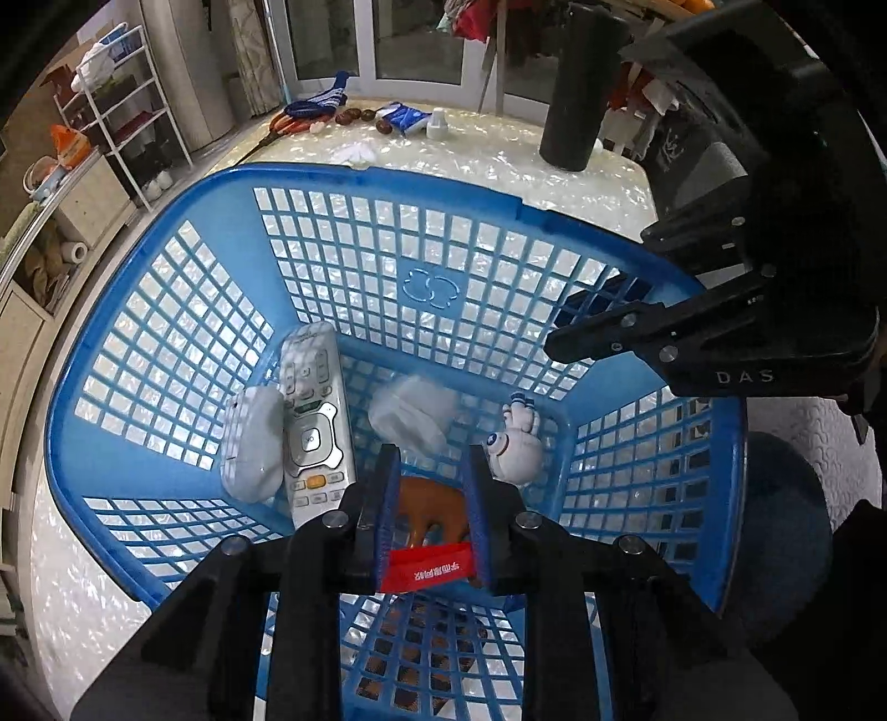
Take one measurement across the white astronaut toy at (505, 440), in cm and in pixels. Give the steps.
Actual span: about 3.1 cm
Endpoints: (486, 442), (538, 437)
Span in the image = sqrt((538 - 486)^2 + (442 - 437)^2) = 52 px
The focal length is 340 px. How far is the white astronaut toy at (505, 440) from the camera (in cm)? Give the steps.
Distance from the camera = focal length * actual span / span in the image = 340 * 3.1 / 52 = 20.3 cm
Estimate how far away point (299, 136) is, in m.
0.365
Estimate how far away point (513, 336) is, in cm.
18.2
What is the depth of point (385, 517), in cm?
8.9
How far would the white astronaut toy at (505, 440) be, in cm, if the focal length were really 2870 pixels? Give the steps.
Distance from the camera = focal length * actual span / span in the image = 2870 * 3.1 / 52 = 171.1 cm
